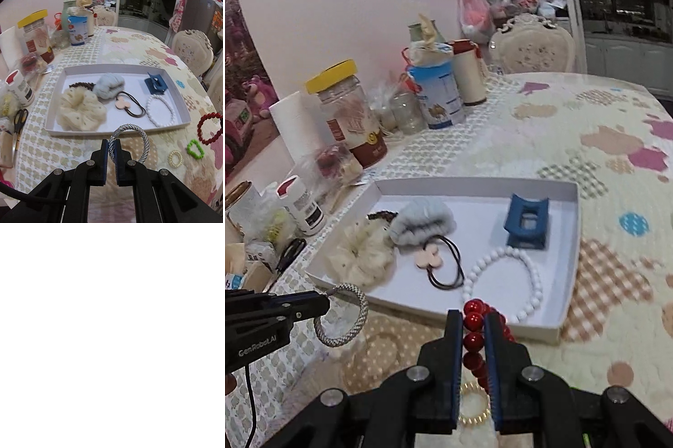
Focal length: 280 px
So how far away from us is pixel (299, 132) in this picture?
Looks like 53 cm.
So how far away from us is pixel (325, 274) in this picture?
Looks like 38 cm.
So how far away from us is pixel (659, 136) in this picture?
Looks like 42 cm.
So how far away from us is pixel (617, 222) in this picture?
Looks like 30 cm.
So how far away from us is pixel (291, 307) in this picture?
Looks like 19 cm.
